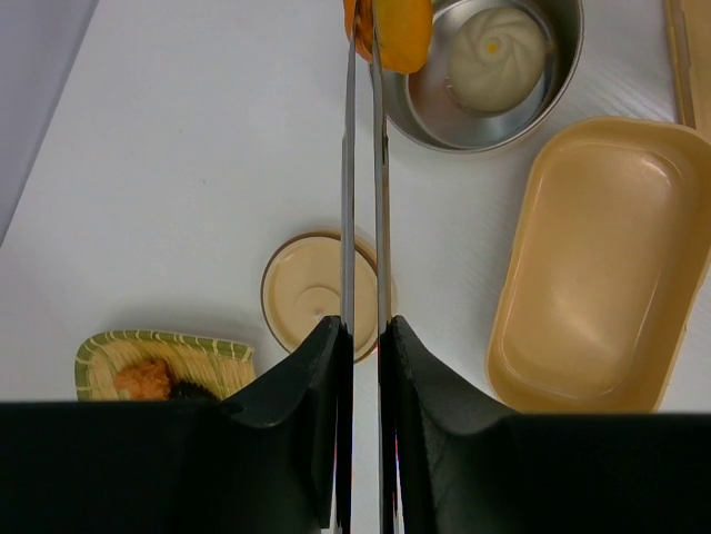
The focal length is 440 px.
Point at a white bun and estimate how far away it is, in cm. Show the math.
Position in the image: (499, 59)
Edge pixels: (449, 53), (544, 66)
Size in pixels = sqrt((544 - 449)^2 + (66 - 53)^2) = 96 px
Actual size: about 5.6 cm
Distance = focal length * actual size / size in pixels = 440 * 5.6 / 96 = 25.7 cm
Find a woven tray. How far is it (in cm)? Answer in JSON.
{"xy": [168, 347], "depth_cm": 39.4}
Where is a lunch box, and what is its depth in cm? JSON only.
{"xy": [606, 267], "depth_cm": 28.1}
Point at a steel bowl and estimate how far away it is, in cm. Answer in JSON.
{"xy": [428, 122], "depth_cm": 29.7}
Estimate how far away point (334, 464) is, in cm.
9.2
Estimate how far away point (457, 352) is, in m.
0.328
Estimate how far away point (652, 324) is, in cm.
27.5
